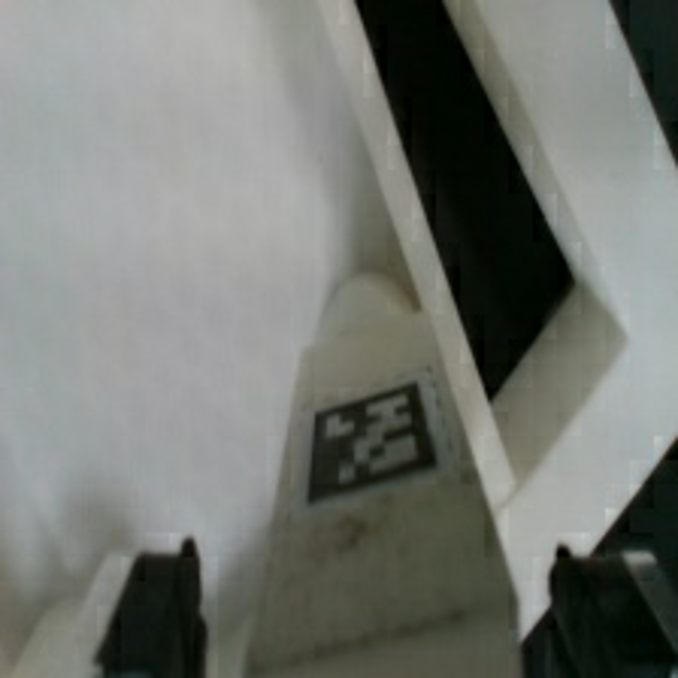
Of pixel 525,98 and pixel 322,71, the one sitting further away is pixel 322,71.
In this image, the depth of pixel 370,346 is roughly 0.10 m.
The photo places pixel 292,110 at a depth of 0.13 m.
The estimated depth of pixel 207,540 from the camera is 0.15 m.
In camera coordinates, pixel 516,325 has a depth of 0.13 m.
